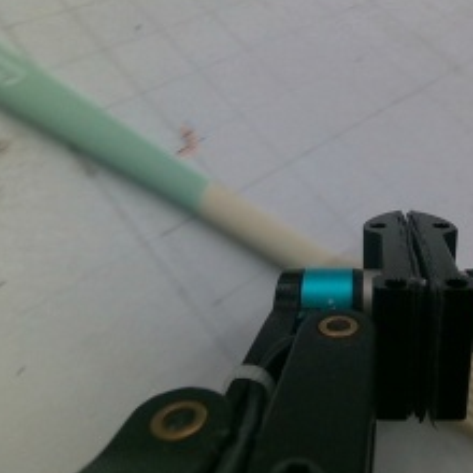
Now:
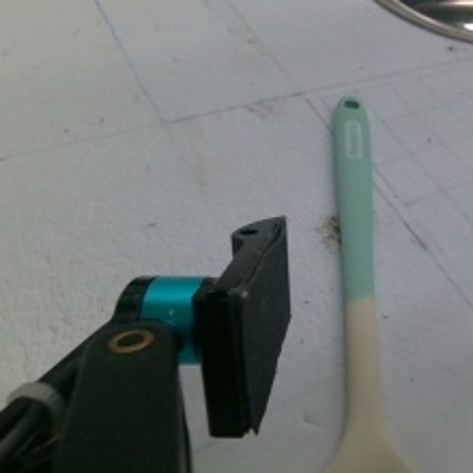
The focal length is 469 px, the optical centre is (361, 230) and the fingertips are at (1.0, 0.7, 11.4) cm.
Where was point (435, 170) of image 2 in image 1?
[137, 67]
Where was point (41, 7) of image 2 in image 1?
out of view
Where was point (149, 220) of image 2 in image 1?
out of view
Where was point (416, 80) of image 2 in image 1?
out of view
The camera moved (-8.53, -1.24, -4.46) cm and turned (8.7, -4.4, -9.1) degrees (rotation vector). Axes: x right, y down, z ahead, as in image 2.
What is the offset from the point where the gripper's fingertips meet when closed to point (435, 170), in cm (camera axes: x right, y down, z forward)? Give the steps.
In image 1: (137, 67)
Lens distortion: small
Corrected for the turn = (137, 67) rotated by (-8.7, 4.4, 9.1) degrees = (209, 119)
Parallax in x = 209 - 435 = -226 px
Pixels from centre = 209 - 361 = -152 px
Depth = (focal length × move right - pixels from centre × move ahead) / parallax = (469 × (-8.53) - (-152) × (-4.46)) / (-226) = (-4000.57 - 677.92) / (-226) = -4678.49 / (-226) = 20.7 cm
Right of the camera = (x - centre x) × depth / focal length = (435 - 361) × 20.7 / 469 = 3.3 cm
Down from the camera = (y - centre y) × depth / focal length = (170 - 230) × 20.7 / 469 = -2.6 cm
From the fingertips = (right, down, depth) - fingertips = (3.3, -2.6, 20.7) - (1.0, 0.7, 11.4) = (2.3, -3.3, 9.3) cm
Between the fingers? no
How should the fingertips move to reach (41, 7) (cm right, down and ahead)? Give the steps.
In image 1: out of view, so can't triangulate
Estimated depth ≈ 22.7 cm
Right of the camera ≈ -15.7 cm
Down from the camera ≈ -10.9 cm
From the fingertips = (right, down, depth) - fingertips = (-15.7, -10.9, 22.7) - (1.0, 0.7, 11.4) = (-16.7, -11.6, 11.3) cm
Between the fingers? no
